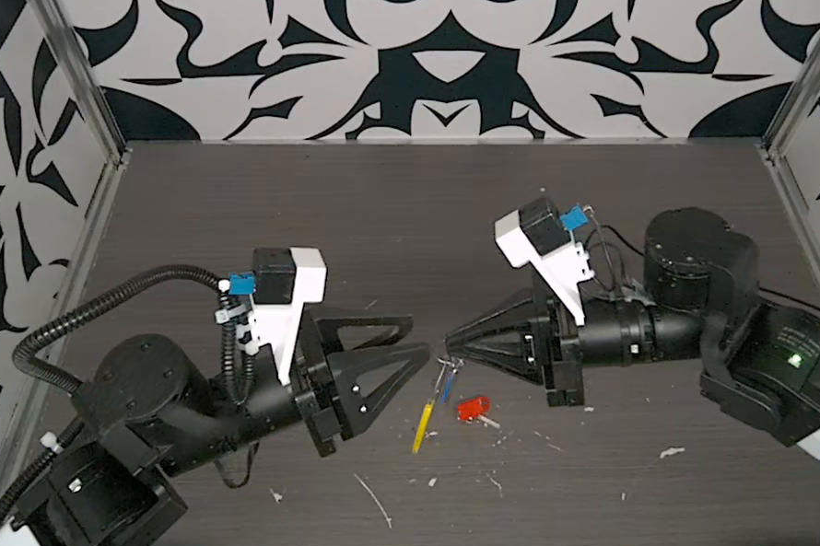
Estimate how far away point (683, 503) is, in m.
0.851
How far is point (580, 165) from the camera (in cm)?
124.6
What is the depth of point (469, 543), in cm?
82.2
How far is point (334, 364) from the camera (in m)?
0.483
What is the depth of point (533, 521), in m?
0.845
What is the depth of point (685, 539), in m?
0.823
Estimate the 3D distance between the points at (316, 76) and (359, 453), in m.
0.605
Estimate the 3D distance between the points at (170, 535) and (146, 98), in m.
0.883
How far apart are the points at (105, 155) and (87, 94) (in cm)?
13.7
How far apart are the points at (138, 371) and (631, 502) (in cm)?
65.4
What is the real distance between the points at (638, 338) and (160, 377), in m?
0.329
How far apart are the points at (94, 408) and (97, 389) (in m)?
0.012
